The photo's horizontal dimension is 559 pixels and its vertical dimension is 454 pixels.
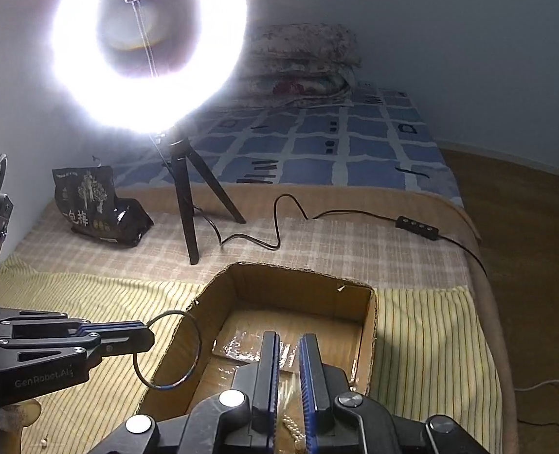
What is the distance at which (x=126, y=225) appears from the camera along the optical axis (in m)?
0.462

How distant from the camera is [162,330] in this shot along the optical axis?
1.096ft

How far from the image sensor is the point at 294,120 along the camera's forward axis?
94.3 cm

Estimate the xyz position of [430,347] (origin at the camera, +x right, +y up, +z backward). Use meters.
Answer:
(0.164, -0.126, -0.273)

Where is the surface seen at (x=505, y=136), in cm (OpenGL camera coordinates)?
(127.7, 56.3, -130.2)

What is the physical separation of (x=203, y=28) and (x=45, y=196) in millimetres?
683

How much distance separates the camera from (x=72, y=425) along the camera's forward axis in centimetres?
22.8

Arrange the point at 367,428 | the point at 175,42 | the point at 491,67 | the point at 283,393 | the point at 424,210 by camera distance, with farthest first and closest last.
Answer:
the point at 491,67
the point at 424,210
the point at 175,42
the point at 283,393
the point at 367,428

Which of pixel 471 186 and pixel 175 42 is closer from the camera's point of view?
pixel 175 42

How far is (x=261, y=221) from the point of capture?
490mm

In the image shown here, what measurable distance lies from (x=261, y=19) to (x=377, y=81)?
66.9cm

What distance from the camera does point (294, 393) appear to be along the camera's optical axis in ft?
0.818

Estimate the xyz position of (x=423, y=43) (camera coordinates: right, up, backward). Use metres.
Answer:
(0.695, 0.940, -1.158)

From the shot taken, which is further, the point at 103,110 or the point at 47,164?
the point at 47,164

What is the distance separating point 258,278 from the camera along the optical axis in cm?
32.5

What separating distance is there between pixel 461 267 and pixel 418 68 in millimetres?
1325

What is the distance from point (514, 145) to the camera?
1.304 meters

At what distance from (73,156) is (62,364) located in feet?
2.792

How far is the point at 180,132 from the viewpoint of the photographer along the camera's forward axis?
387 mm

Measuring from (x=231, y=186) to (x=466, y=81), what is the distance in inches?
55.62

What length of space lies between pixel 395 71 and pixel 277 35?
0.725m

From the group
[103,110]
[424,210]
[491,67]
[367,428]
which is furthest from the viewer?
[491,67]
